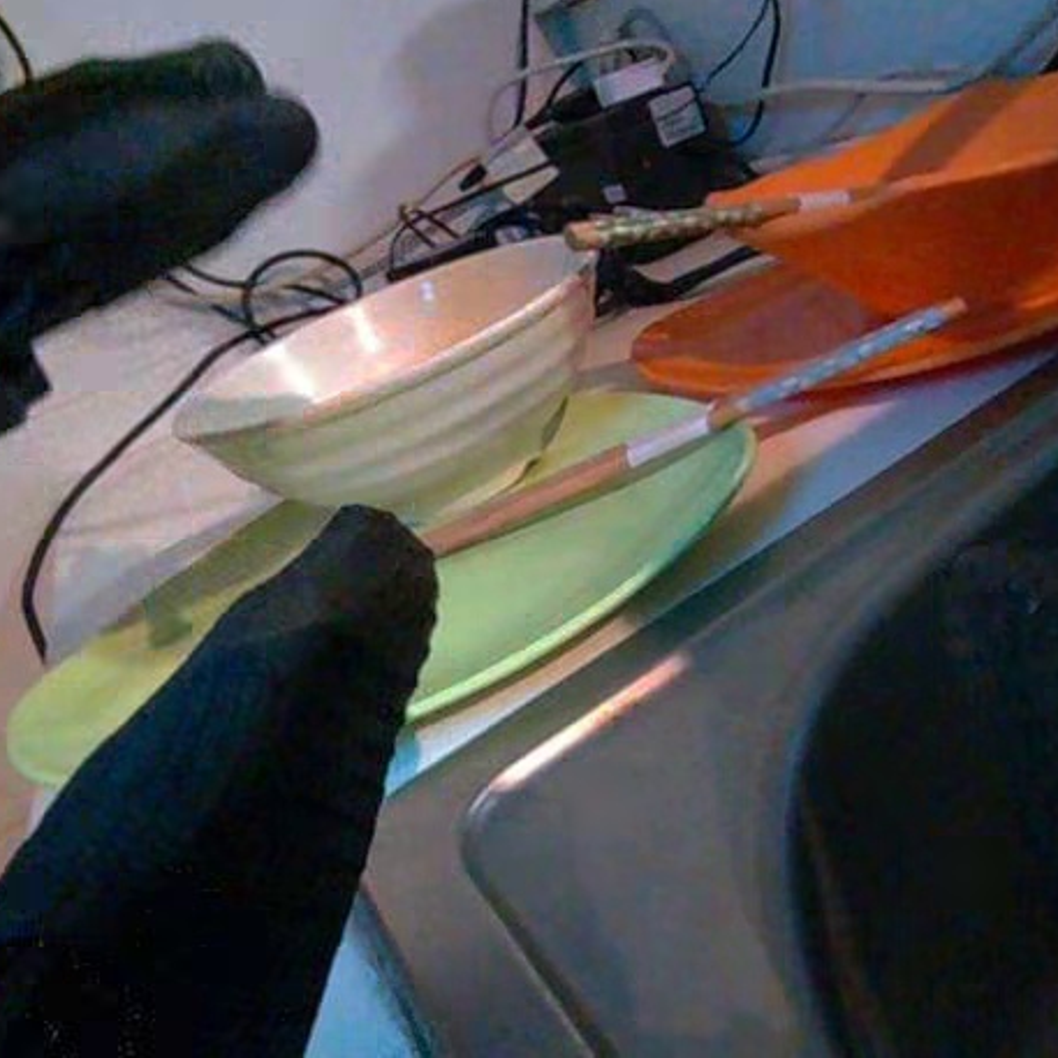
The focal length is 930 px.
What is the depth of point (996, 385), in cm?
28.5
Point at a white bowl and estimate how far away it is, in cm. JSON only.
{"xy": [413, 399], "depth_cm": 26.6}
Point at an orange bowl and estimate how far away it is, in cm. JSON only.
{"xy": [989, 195], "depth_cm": 27.4}
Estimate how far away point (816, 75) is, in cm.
60.0
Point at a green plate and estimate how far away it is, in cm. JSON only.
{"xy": [522, 593], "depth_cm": 25.3}
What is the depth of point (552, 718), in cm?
20.3
